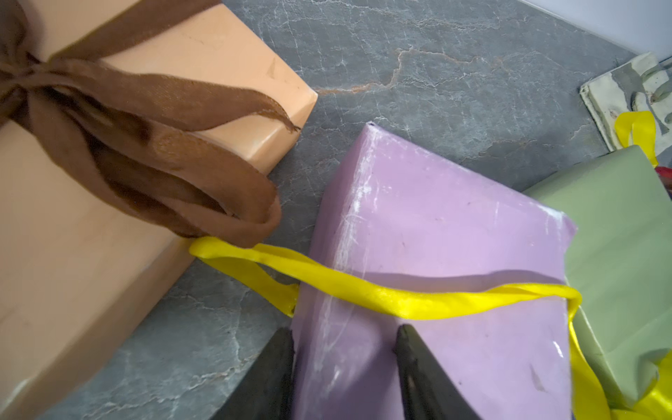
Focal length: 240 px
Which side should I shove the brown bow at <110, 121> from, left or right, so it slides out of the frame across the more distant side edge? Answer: left
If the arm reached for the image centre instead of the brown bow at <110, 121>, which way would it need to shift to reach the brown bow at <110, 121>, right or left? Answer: left
